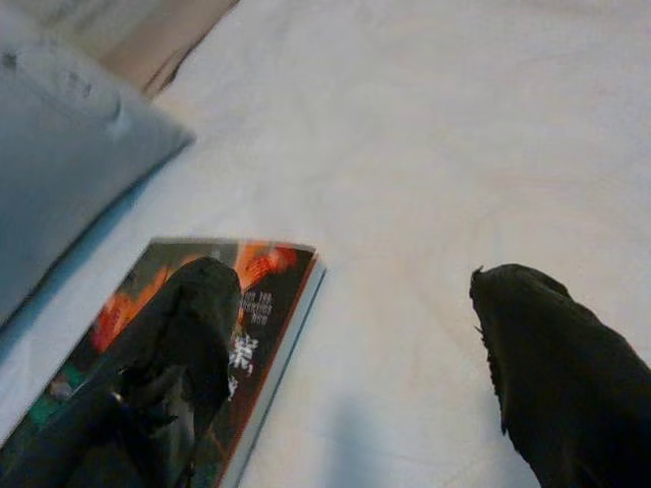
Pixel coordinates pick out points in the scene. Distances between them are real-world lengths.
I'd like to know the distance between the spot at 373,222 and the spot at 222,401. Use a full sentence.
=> Measured in 3D, the distance from the spot at 373,222 to the spot at 222,401 is 17.6 cm.
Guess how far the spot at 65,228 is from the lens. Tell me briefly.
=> The spot at 65,228 is at a depth of 35.2 cm.
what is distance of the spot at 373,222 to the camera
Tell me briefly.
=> The spot at 373,222 is at a depth of 24.8 cm.
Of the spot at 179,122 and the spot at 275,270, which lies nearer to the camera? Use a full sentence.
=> For the spot at 179,122 versus the spot at 275,270, closer to the camera is the spot at 275,270.
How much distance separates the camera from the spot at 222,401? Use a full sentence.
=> The camera sees the spot at 222,401 at a depth of 8.6 cm.
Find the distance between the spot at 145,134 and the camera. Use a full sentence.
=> The distance between the lens and the spot at 145,134 is 39.9 cm.
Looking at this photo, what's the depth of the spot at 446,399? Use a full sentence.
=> Looking through the camera, the spot at 446,399 is about 17.4 cm away.
